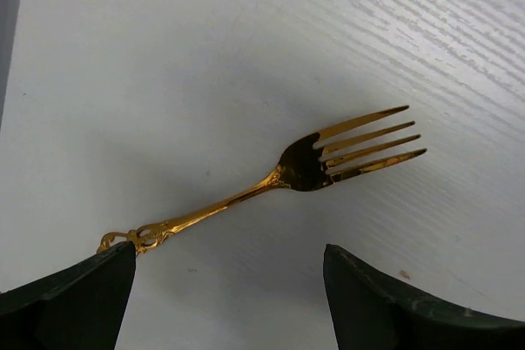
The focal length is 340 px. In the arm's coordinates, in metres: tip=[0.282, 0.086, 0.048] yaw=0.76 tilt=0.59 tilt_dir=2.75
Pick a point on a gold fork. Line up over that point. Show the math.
Gold fork: at (309, 165)
Spot straight below the gripper: (251, 217)
Offset right in the picture ~ 0.030 m
Offset up in the picture ~ 0.031 m
Picture right, in the arm's axes = (cos(yaw), sin(yaw)) = (cos(0.76), sin(0.76)) = (0.725, 0.689)
Picture up, in the arm's axes = (-sin(yaw), cos(yaw)) = (-0.689, 0.725)
Move = offset right * picture right + offset up * picture up = 0.030 * (0.725, 0.689) + 0.031 * (-0.689, 0.725) = (0.000, 0.043) m
Target = tip + move = (0.282, 0.086) + (0.000, 0.043) = (0.282, 0.129) m
Distance to move = sqrt(0.000**2 + 0.043**2) = 0.043 m
Already lined up (within 0.02 m)? 0.043 >= 0.02, so no
